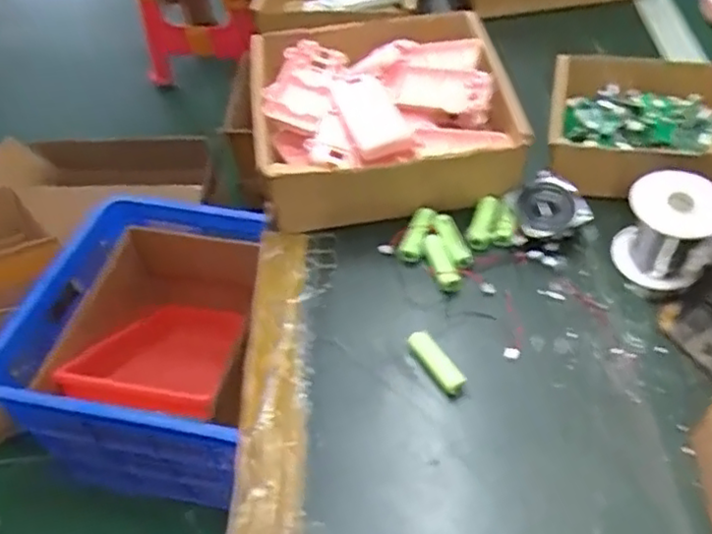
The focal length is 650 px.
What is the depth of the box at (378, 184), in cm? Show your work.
Edge pixels: (254, 153), (527, 118)
True size ≈ 24.9 cm
Size in pixels = √((527 − 254)² + (153 − 118)²) = 275 px
Depth = focal length × true size / size in pixels = 650 × 24.9 / 275 = 58.9 cm
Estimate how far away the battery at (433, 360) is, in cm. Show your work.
Edge pixels: (411, 334), (461, 392)
True size ≈ 5.4 cm
Size in pixels = √((461 − 411)² + (392 − 334)²) = 77 px
Depth = focal length × true size / size in pixels = 650 × 5.4 / 77 = 45.6 cm
